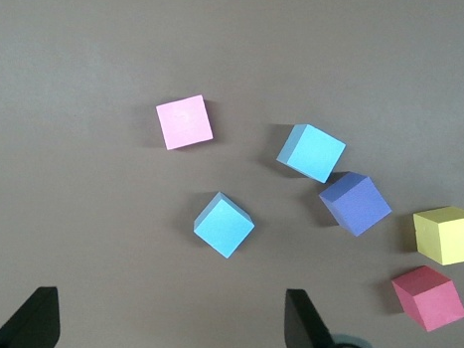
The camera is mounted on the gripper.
How far is the light blue block at x=310, y=151 beyond where the jaws currently end, along the gripper axis (millimetres)?
approximately 358 mm
how much further does the gripper need to advance to be level with the light blue cube at x=223, y=225
Give it in millimetres.
approximately 359 mm
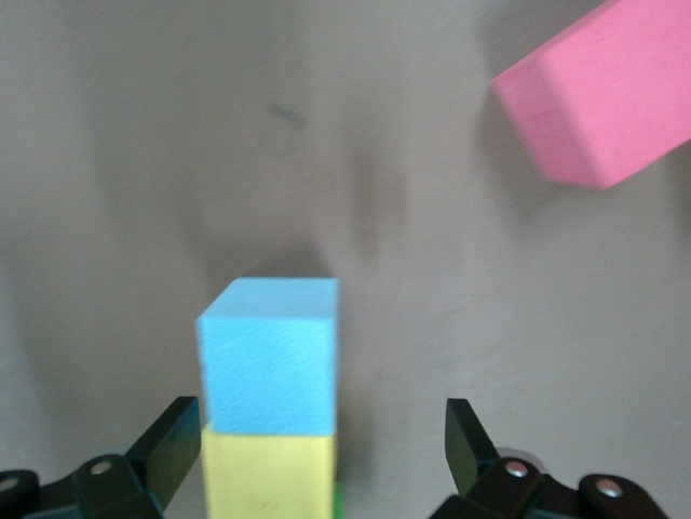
How far is the light blue block at x=267, y=335 beyond where the jaws currently end, along the gripper axis (millimetres)?
approximately 16 mm
